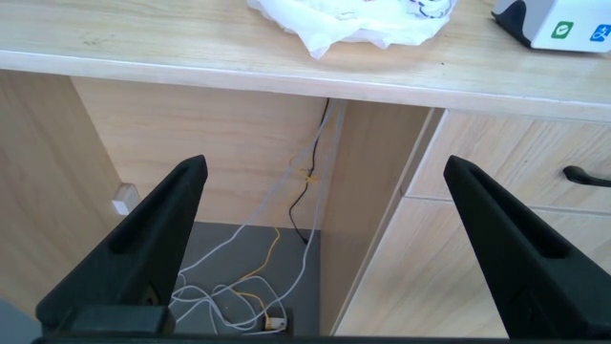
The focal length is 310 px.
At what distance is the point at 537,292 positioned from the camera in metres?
0.081

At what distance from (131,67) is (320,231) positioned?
3.504 ft

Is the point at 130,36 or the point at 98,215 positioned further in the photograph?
the point at 98,215

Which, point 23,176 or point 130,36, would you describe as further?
point 23,176

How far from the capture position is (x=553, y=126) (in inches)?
11.48

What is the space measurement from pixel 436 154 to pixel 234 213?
3.351ft

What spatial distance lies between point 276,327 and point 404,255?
2.380 feet

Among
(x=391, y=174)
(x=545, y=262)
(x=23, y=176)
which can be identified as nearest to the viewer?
(x=545, y=262)

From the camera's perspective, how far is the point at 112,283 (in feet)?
0.237

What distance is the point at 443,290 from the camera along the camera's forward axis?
55.5 cm

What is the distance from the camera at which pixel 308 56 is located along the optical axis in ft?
0.976

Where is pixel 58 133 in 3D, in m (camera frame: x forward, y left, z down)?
(0.829, 0.638, -0.117)

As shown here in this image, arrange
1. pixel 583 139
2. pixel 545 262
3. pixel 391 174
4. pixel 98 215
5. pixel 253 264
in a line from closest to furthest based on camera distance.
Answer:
pixel 545 262 → pixel 583 139 → pixel 391 174 → pixel 98 215 → pixel 253 264

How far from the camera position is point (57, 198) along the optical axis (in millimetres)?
840

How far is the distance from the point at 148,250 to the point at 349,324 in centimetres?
70.5

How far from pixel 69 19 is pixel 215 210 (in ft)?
3.159

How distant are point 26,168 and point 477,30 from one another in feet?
3.082

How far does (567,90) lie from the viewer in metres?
0.299

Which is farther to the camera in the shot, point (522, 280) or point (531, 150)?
point (531, 150)

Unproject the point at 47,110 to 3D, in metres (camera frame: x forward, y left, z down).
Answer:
(0.789, 0.636, -0.168)

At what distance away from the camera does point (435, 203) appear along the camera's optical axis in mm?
380

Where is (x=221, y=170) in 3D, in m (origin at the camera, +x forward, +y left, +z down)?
(1.076, 0.277, -0.025)

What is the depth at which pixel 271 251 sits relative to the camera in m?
1.211
